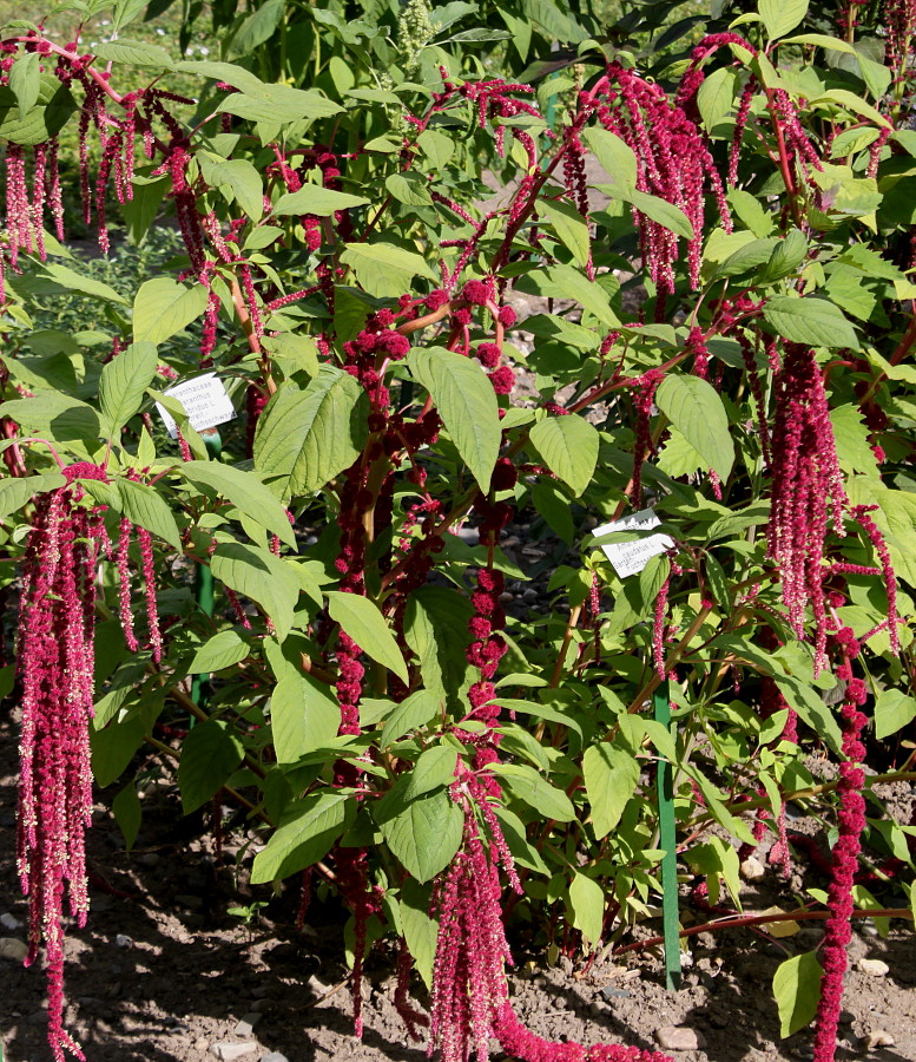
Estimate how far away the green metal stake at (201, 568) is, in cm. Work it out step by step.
Endpoints: (212, 429), (199, 704)
Real size ≈ 26.0 cm
Apparent size = √((212 - 199)² + (704 - 429)²) = 275 px
Focal length ≈ 3190 px
Distance from the camera = focal length · real size / apparent size = 3190 · 26.0 / 275 = 301.6 cm
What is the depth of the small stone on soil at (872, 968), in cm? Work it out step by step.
Endpoints: (856, 966), (889, 969)
Real size ≈ 3.2 cm
Apparent size = √((889 - 856)² + (969 - 966)²) = 33 px
Distance from the camera = focal length · real size / apparent size = 3190 · 3.2 / 33 = 309.3 cm
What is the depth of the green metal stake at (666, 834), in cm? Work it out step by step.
Endpoints: (660, 684), (674, 990)
Real size ≈ 27.1 cm
Apparent size = √((674 - 660)² + (990 - 684)²) = 306 px
Distance from the camera = focal length · real size / apparent size = 3190 · 27.1 / 306 = 282.5 cm
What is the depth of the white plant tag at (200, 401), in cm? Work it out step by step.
Endpoints: (162, 420), (227, 392)
Real size ≈ 6.0 cm
Apparent size = √((227 - 162)² + (420 - 392)²) = 71 px
Distance from the camera = focal length · real size / apparent size = 3190 · 6.0 / 71 = 269.6 cm
